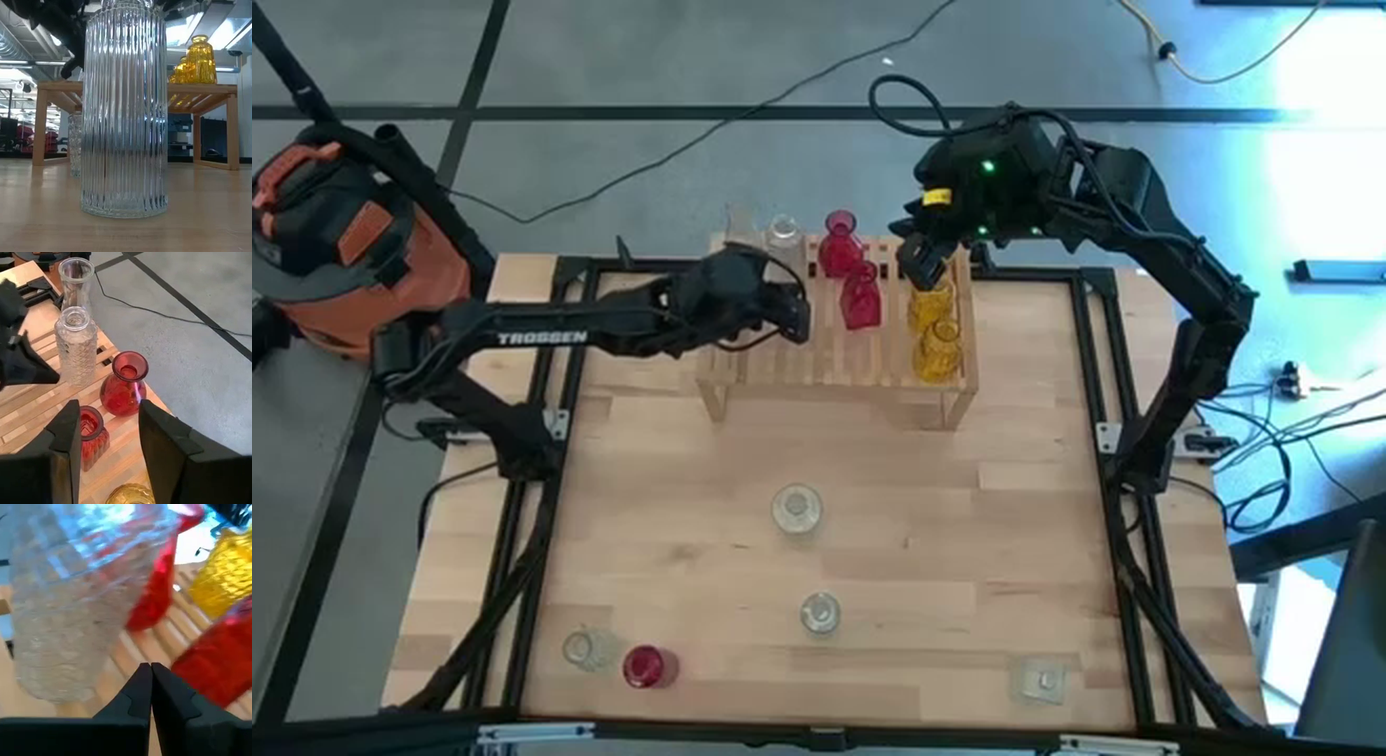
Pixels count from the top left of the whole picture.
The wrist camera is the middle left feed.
The segment joining the red vases at 123,383 and the spot at pixel 187,317 has a length of 172cm.
The range from the camera to the spot at pixel 131,319 is 179cm.
As far as I can tell, the red vases at 123,383 are 29cm from the camera.
